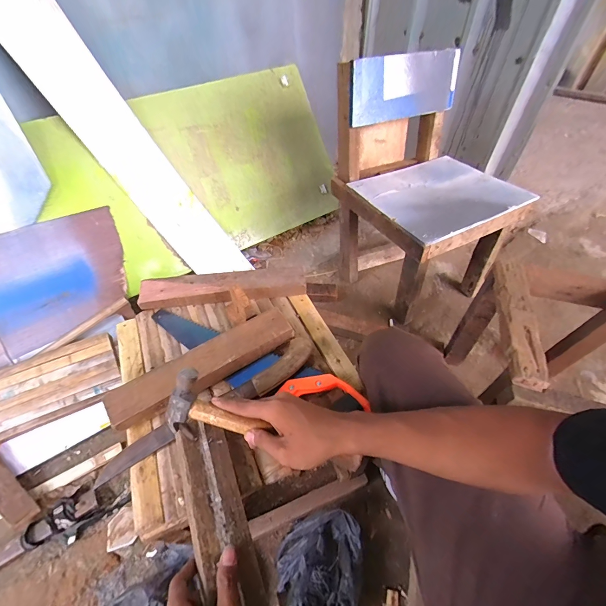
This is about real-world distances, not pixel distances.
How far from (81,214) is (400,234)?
1017 mm

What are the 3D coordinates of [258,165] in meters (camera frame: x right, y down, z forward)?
(-0.177, -0.551, 1.277)

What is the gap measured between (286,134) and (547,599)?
1431mm

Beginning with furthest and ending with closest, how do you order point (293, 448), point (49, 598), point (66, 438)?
1. point (66, 438)
2. point (49, 598)
3. point (293, 448)

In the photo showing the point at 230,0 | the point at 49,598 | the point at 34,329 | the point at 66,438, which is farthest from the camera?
the point at 230,0

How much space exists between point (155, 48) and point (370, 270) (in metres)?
1.108

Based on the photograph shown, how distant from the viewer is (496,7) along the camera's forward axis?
100.4 centimetres

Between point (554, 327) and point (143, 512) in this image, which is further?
point (554, 327)

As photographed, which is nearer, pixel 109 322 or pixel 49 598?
pixel 49 598

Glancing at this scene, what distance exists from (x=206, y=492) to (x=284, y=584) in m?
0.426

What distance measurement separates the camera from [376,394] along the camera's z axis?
1.491ft

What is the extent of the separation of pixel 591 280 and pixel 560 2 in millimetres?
691

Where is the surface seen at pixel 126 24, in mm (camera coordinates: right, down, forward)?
(-559, -882, 1010)

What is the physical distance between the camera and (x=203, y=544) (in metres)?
0.356

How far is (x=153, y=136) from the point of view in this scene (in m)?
1.088

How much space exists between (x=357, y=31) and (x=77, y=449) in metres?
1.907

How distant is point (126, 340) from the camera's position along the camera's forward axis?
0.596 meters

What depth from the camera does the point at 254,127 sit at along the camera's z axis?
1273 mm

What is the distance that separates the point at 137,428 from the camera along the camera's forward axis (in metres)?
0.494

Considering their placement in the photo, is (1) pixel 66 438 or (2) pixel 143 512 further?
(1) pixel 66 438

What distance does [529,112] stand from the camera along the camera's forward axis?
107.0cm

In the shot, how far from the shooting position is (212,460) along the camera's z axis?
1.377ft

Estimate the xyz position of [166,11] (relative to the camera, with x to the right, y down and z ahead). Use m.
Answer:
(-0.447, -0.956, 1.047)
